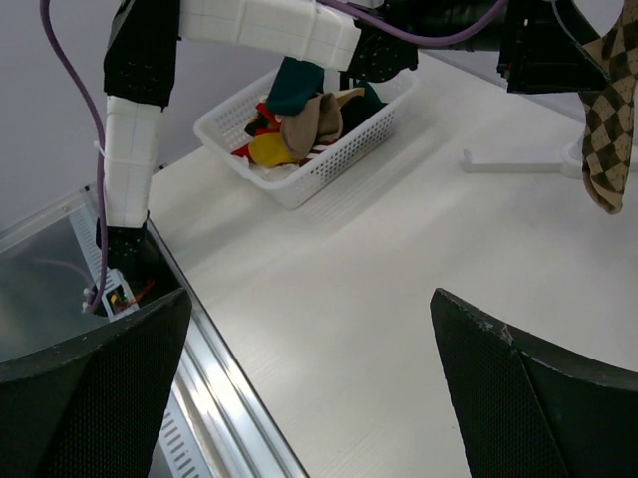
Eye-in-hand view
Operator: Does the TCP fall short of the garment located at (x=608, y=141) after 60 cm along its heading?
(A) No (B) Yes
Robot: (A)
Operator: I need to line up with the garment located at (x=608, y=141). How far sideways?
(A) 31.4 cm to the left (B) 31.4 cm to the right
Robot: (B)
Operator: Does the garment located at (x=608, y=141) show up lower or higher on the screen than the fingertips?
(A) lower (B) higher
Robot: (B)
